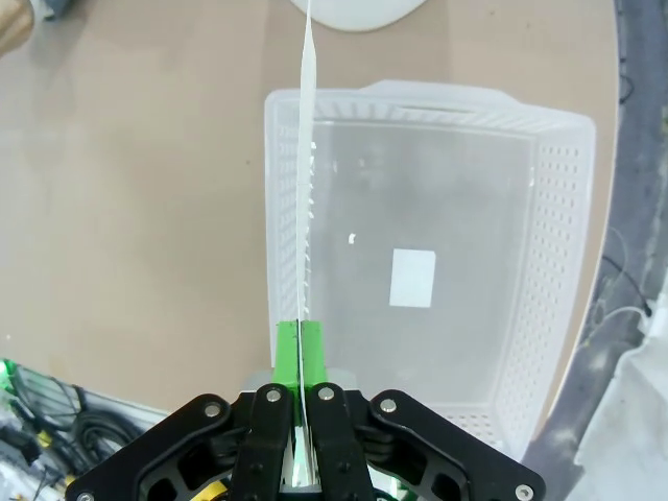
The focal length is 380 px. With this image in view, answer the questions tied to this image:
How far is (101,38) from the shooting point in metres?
0.272

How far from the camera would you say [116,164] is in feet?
1.003

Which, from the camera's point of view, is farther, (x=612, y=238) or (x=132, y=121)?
(x=612, y=238)

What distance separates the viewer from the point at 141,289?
1.114ft

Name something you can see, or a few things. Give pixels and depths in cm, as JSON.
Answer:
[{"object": "small white label", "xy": [412, 278], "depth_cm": 30.9}]

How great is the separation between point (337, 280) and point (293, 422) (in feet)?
0.704

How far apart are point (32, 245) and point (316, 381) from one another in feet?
1.361

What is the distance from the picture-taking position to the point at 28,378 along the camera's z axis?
0.594 meters

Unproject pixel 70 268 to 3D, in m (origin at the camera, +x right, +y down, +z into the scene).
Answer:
(-0.287, 0.011, 0.343)

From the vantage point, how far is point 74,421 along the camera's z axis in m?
0.579

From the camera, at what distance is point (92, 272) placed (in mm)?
341

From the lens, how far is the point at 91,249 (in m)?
0.333

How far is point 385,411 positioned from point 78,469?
0.925m

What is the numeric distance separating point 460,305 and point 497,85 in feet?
0.611

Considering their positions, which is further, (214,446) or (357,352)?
(357,352)

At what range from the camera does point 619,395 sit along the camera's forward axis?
1.152 metres

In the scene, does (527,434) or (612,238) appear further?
(612,238)

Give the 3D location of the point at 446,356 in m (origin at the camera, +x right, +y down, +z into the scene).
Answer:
(0.101, 0.089, 0.327)
